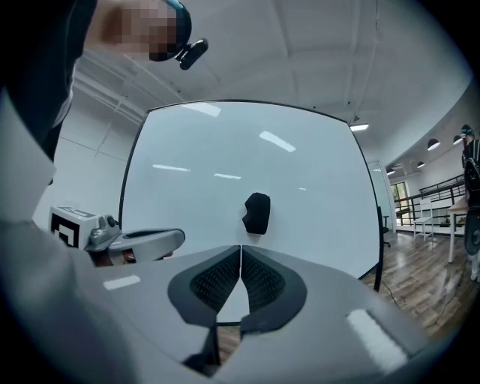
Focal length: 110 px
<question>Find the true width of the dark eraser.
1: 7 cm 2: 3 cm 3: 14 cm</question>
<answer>1: 7 cm</answer>
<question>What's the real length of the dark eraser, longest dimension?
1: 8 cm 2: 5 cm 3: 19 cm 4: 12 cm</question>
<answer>4: 12 cm</answer>
